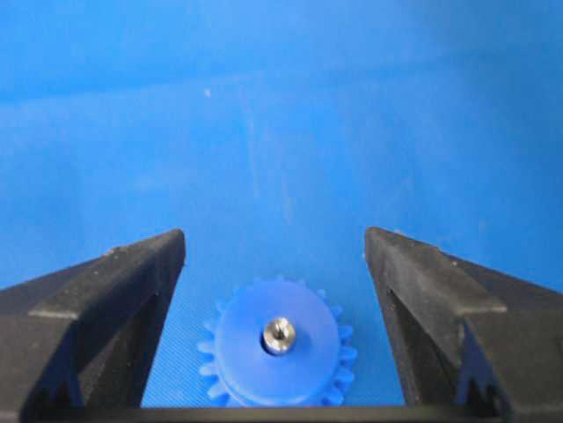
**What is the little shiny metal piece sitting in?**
The middle of the blue gear

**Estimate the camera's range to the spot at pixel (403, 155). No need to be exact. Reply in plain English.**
The depth is 32 cm.

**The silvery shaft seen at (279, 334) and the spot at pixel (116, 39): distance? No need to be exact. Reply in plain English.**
Approximately 25 cm.

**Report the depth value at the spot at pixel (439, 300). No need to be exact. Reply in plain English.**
The depth is 10 cm.

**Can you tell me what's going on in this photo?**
Two dark gripper fingers are on either side of a blue toothed gear with a metal centre, against a plain blue surface.

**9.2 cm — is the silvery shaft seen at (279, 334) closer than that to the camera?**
No

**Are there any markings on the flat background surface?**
Yes, a faint line runs across it near the top.

